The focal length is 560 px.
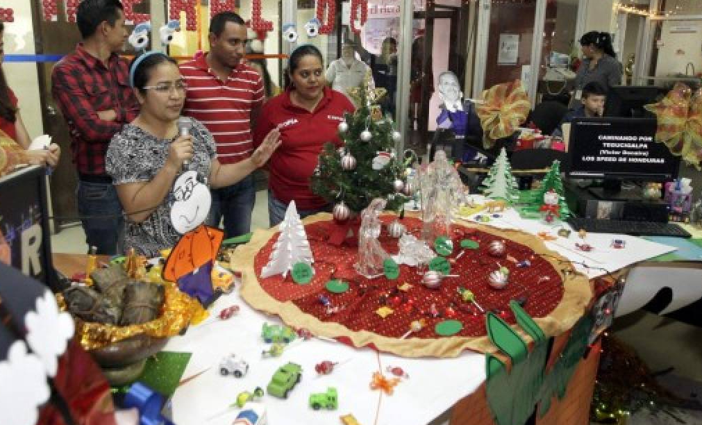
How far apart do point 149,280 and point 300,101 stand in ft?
4.60

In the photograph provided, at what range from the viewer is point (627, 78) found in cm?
996

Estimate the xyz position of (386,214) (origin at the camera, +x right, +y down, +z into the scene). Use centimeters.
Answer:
(15, 1, 244)

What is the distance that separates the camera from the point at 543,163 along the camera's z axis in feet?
10.1

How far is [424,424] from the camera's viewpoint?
44.9 inches

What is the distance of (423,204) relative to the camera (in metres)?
2.11

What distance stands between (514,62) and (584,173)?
17.2ft

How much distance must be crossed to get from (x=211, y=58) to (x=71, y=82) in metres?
0.61

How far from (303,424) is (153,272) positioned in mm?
623

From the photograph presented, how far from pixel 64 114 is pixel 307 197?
1.11 m

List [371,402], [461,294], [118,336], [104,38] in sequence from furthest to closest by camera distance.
[104,38]
[461,294]
[371,402]
[118,336]

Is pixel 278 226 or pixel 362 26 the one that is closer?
pixel 278 226

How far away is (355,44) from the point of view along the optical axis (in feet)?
16.6

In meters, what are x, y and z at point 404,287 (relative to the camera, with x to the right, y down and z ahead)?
(0.16, 0.23, 1.71)

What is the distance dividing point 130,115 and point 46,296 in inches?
83.4

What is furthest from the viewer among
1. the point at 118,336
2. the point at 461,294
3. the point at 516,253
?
the point at 516,253

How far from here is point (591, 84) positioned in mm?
3685

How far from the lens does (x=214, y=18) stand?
250 centimetres

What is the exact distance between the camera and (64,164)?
174 inches

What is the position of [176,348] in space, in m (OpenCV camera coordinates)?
(-0.42, 0.33, 1.35)

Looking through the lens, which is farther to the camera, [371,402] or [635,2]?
[635,2]

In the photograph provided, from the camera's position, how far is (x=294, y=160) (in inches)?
93.7

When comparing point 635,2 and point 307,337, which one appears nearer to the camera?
point 307,337
